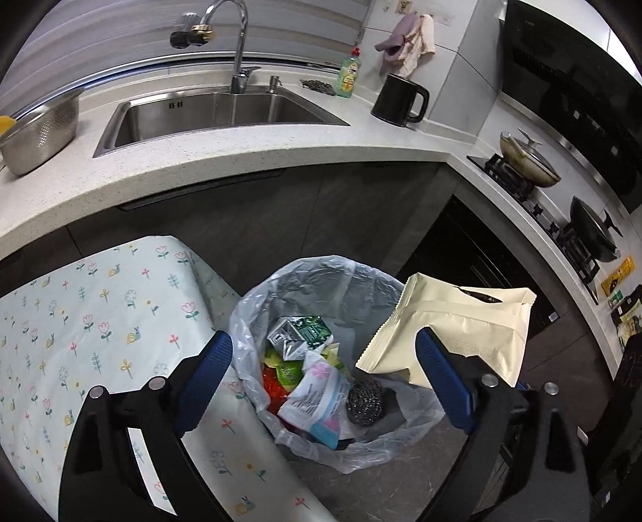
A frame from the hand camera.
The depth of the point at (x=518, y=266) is 24.5 in.
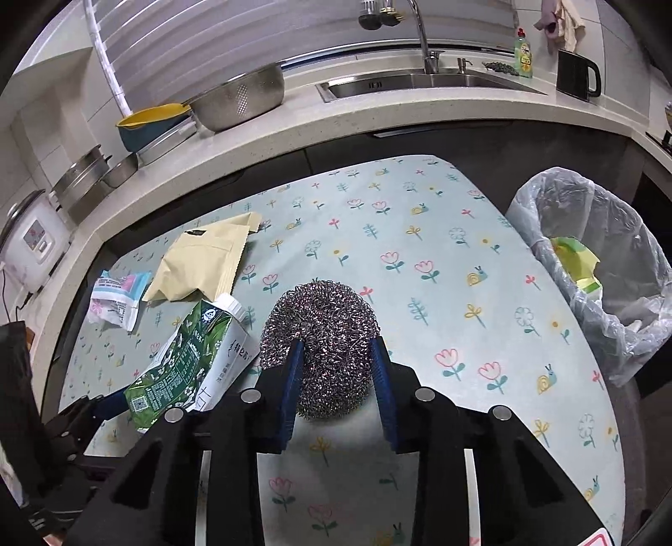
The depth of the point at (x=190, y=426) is 2.6 in.
